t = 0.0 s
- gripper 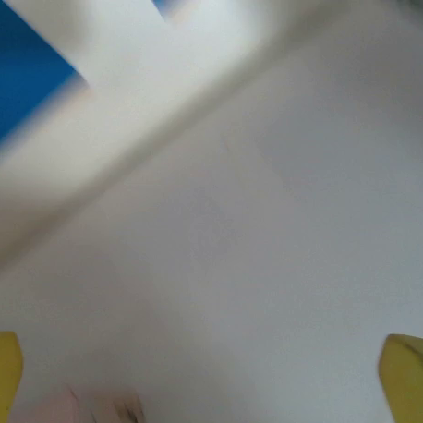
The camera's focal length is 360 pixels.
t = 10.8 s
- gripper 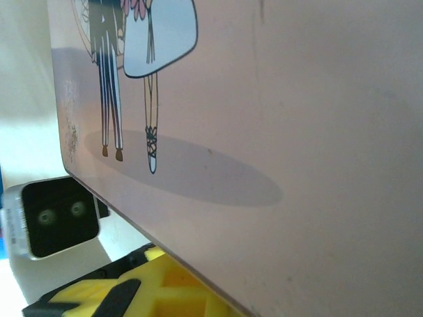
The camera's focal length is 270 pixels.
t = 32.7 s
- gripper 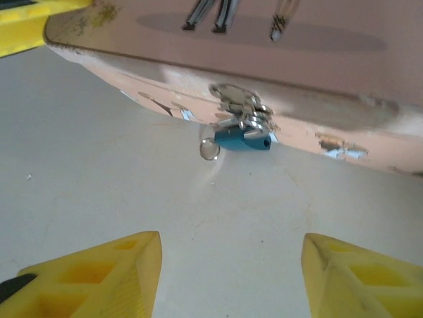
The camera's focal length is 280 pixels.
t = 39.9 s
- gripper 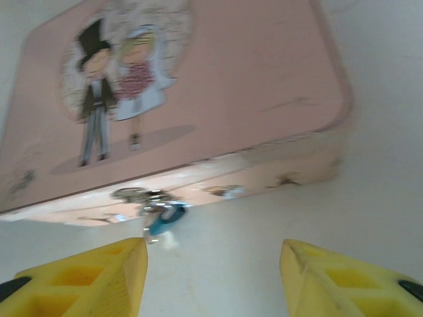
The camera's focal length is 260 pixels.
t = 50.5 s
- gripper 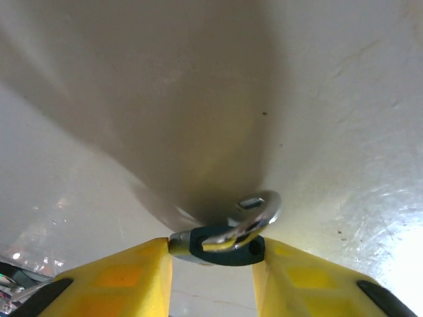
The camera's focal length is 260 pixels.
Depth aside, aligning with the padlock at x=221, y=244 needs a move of 0.2 cm right and 1.4 cm up.
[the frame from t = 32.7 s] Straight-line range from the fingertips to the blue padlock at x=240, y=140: 7.1 cm.
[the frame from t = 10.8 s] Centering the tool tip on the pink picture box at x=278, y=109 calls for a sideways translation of 0.8 cm right.
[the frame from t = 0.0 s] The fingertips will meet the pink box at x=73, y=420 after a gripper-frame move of 10.0 cm left, 19.8 cm down and 11.5 cm forward.
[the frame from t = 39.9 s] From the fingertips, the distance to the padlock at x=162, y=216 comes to 10.7 cm.
